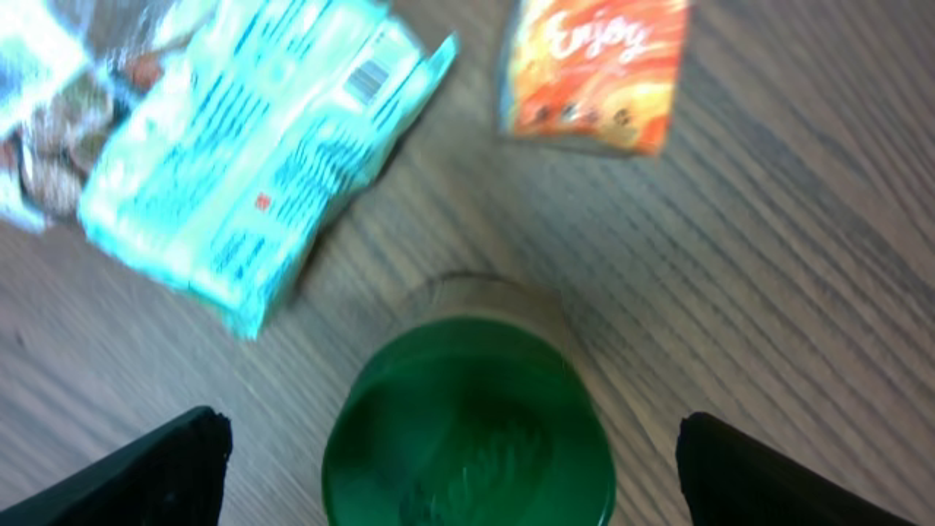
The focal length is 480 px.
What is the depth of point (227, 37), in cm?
14.2
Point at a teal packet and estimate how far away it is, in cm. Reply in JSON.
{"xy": [257, 136], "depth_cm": 15.6}
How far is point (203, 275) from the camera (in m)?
0.152
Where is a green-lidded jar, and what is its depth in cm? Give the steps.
Location: (469, 440)
Edges: (346, 401), (589, 401)
Apparent size = 589 - 346 = 243 px
Real size ~ 5.3 cm
Depth = focal length * real size / apparent size = 480 * 5.3 / 243 = 10.5 cm
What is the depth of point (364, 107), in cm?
15.5
